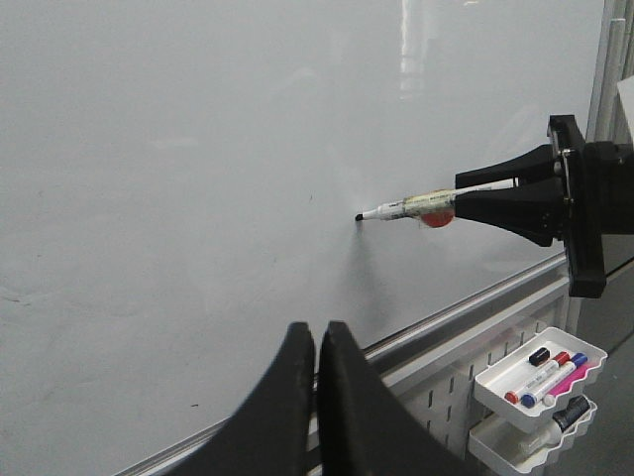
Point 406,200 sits 41 cm from the camera.
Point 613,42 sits 62 cm from the camera.
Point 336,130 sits 38 cm from the camera.
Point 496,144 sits 52 cm from the camera.
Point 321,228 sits 39 cm from the camera.
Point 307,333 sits 11 cm from the camera.
